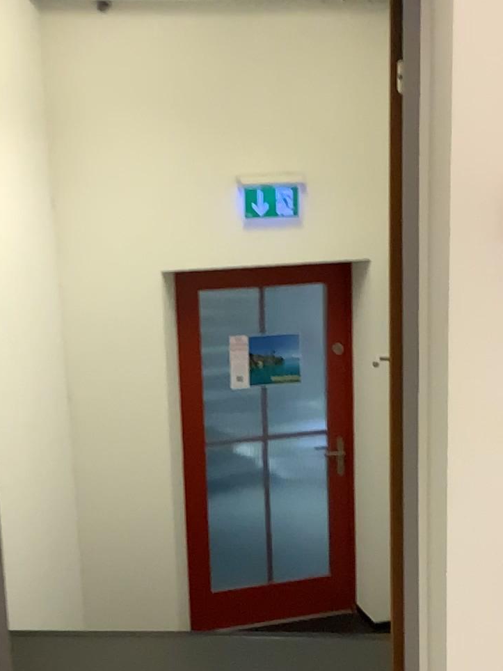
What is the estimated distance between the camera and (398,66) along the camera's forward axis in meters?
2.19

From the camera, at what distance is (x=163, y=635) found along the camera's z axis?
4035 millimetres

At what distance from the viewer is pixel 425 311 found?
2.19 meters

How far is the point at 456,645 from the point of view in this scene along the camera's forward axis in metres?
1.90

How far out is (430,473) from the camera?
2.20m

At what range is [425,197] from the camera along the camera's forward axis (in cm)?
214
